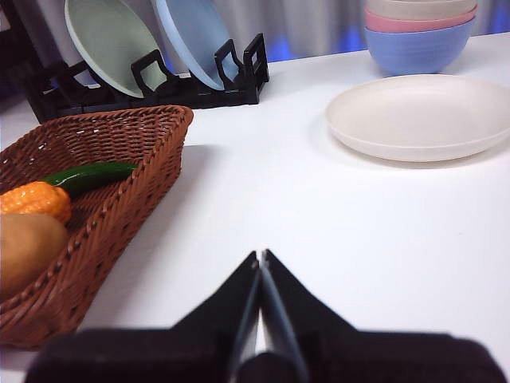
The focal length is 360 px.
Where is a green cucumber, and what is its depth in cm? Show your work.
Location: (88, 175)
Edges: (86, 164), (95, 188)
Size in the image = √((95 - 86)² + (188 - 164)²) = 26 px
True size ≈ 2.6 cm
Depth = focal length · true size / size in the image = 360 · 2.6 / 26 = 36.0 cm
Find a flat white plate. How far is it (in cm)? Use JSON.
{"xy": [421, 116], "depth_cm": 43.4}
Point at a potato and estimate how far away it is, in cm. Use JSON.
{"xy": [25, 248], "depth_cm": 24.1}
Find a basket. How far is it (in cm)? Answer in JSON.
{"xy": [119, 192], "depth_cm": 27.4}
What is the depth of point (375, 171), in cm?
36.0
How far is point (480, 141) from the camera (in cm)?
33.0
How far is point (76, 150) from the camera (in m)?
0.449
